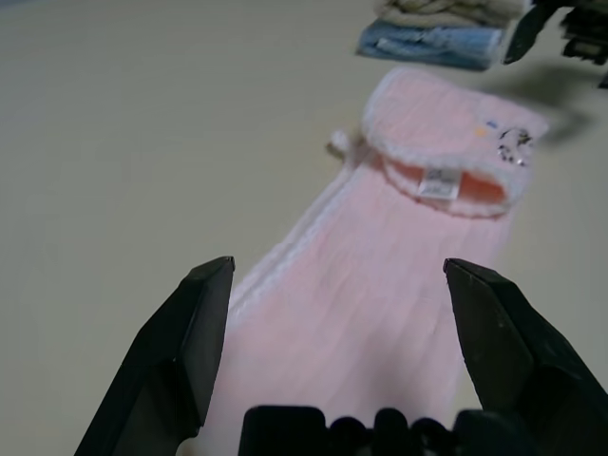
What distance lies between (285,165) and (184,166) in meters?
0.09

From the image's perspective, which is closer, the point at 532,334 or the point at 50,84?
the point at 532,334

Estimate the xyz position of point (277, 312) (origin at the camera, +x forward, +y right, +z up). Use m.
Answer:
(0.209, -0.014, -0.045)

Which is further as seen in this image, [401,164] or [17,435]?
[401,164]

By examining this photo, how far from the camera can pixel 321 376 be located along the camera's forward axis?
0.19m

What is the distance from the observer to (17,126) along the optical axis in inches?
15.09

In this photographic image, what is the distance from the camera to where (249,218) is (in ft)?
0.90

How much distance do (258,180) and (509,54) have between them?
0.794 ft

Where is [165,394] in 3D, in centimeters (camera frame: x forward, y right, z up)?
(7.7, -2.8, -3.3)

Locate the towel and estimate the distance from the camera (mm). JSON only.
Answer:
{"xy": [379, 286], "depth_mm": 219}

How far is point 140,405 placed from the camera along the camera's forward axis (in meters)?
0.07

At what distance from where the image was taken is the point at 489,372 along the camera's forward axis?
89 mm

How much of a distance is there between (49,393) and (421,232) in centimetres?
22.8

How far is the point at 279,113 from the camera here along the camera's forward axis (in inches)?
15.31

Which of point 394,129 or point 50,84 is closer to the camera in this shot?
point 394,129

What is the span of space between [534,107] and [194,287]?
42.3 cm

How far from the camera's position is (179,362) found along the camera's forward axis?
7.6cm

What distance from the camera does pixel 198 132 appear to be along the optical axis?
1.198ft
